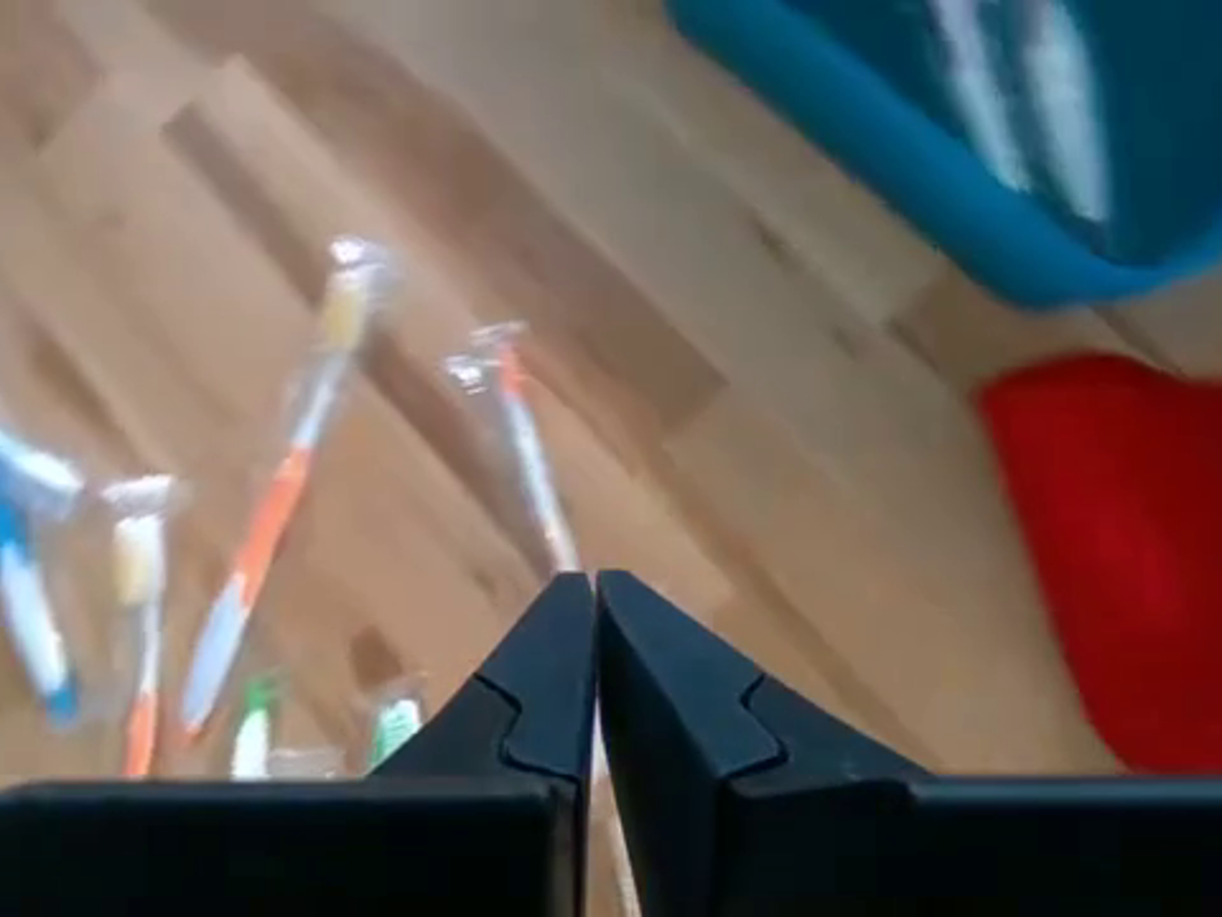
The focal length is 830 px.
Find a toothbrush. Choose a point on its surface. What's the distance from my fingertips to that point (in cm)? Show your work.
Where the fingertips would meet: at (605, 598), depth: about 10.9 cm
Toothbrush: at (360, 278), depth: about 29.6 cm
Ahead = object depth - fingertip depth = 29.6 - 10.9 = 18.7 cm
Right of the fingertips: about -7.0 cm
Down from the fingertips: about -8.3 cm
Total distance = sqrt(ahead^2 + right^2 + down^2) = sqrt(18.7^2 + (-7.0)^2 + (-8.3)^2) = 21.6 cm
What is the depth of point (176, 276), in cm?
31.7
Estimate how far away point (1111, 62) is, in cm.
22.5
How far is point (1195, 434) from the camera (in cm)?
21.6
